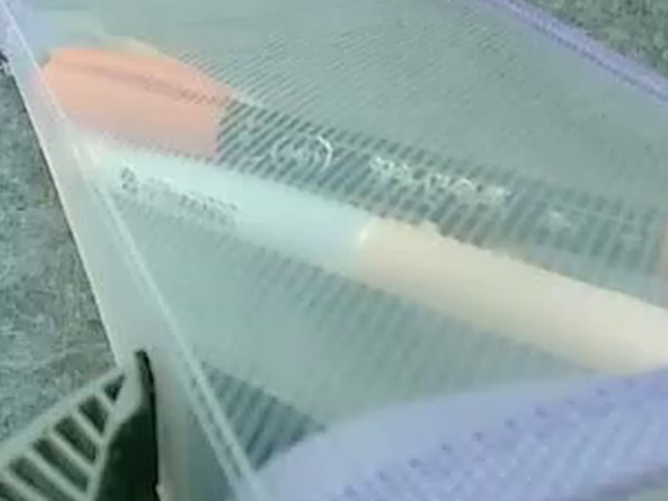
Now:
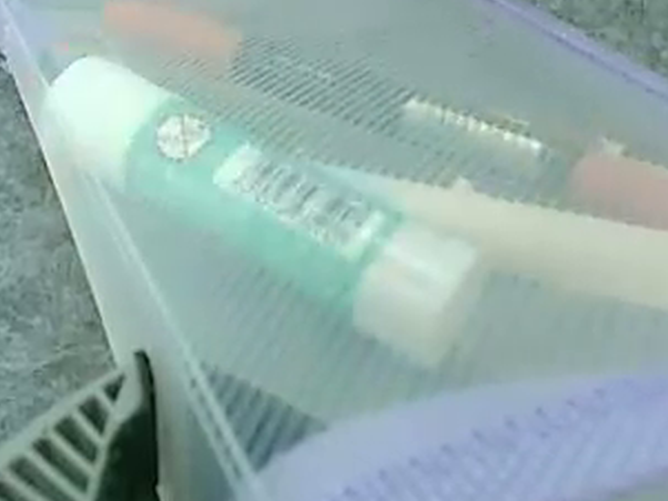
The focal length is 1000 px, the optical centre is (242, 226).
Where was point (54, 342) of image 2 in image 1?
[57, 341]
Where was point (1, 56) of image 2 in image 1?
[2, 58]
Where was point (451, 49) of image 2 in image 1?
[454, 49]
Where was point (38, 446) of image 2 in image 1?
on the gripper
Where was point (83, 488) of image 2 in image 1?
on the gripper
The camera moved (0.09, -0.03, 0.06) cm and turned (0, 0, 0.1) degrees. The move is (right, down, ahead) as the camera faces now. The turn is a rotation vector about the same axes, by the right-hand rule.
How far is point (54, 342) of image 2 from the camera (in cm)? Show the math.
Match in image 1: (57, 341)
Lens distortion: small
Corrected for the turn = (57, 341) rotated by (0, 0, -0.1) degrees = (57, 341)
Disparity in x = 57 - 54 = 3 px, too small to triangulate
Estimated depth ≈ 26.2 cm
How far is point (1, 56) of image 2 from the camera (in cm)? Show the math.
Match in image 1: (2, 58)
Lens distortion: small
Corrected for the turn = (2, 58) rotated by (0, 0, -0.1) degrees = (2, 58)
Disparity in y = 58 - 56 = 2 px, too small to triangulate
Estimated depth ≈ 25.8 cm
